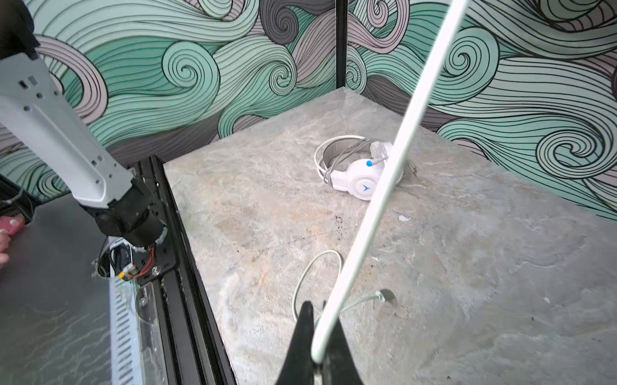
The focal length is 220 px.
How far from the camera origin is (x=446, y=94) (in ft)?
2.017

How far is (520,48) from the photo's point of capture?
455mm

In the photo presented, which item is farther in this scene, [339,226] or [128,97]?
[128,97]

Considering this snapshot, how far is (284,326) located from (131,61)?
26.57 inches

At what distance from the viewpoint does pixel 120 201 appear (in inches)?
14.00

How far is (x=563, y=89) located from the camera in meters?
0.429

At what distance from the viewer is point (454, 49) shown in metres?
0.553

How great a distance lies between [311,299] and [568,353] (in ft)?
1.243

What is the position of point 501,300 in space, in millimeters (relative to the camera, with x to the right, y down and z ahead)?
(304, 172, 358)

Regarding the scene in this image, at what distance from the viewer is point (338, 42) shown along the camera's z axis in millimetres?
833

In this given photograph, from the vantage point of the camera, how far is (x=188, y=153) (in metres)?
0.674

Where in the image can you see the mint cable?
(384, 200)

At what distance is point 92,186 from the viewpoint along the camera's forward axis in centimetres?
32.1

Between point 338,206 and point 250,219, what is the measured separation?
0.205 meters

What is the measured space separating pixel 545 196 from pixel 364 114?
0.510 m

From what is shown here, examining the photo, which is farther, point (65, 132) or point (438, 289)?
point (438, 289)

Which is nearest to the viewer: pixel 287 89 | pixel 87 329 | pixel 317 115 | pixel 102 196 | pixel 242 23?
pixel 102 196

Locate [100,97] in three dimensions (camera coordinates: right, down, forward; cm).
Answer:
(-53.8, -21.3, 53.8)
